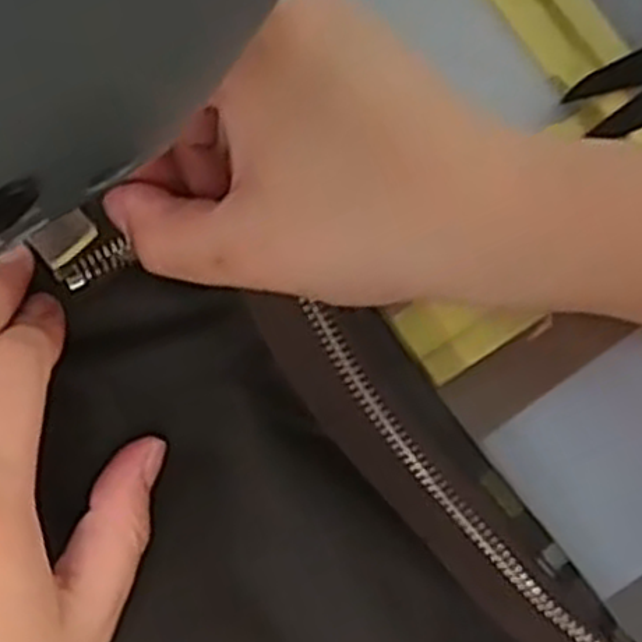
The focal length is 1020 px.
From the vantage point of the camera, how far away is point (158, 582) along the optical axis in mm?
266

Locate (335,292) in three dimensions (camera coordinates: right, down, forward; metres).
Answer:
(0.003, -0.006, 0.262)

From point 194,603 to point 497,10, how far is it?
199 mm

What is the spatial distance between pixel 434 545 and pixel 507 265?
7.4 centimetres

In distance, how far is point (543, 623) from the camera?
10.64 inches

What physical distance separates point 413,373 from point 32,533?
11.3 centimetres

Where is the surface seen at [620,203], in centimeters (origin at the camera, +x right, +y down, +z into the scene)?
(7.0, -2.7, 26.3)

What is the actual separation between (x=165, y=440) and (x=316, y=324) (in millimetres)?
51

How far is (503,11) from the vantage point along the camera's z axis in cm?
33.4

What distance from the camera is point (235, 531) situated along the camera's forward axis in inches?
10.78

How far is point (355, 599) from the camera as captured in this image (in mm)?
271

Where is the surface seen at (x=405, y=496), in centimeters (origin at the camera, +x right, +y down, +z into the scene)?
(2.2, 4.7, 27.5)

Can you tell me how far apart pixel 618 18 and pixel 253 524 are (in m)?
0.188

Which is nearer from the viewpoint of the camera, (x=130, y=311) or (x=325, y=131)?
(x=325, y=131)

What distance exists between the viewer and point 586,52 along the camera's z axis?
334 mm

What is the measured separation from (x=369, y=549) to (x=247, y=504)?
0.114 feet

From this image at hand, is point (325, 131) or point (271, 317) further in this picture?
point (271, 317)

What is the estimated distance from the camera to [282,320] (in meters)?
0.277

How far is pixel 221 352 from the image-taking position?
28.3cm

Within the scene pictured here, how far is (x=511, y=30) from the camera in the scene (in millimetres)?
333

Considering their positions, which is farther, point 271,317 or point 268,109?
point 271,317
